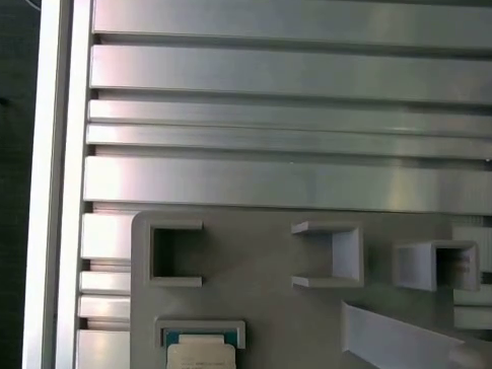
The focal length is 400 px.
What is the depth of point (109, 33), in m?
0.281
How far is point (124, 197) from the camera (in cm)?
27.6
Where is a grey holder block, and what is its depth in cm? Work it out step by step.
Pixel: (430, 265)
Opposite edges: (436, 240), (436, 289)
Apparent size = 289 - 240 = 49 px
Actual size ~ 2.8 cm
Depth = focal length * actual size / apparent size = 400 * 2.8 / 49 = 22.9 cm
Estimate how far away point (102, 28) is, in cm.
28.0
